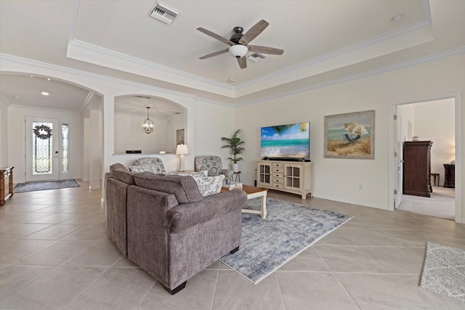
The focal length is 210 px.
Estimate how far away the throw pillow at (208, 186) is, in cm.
211.3
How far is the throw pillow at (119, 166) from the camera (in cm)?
312.9
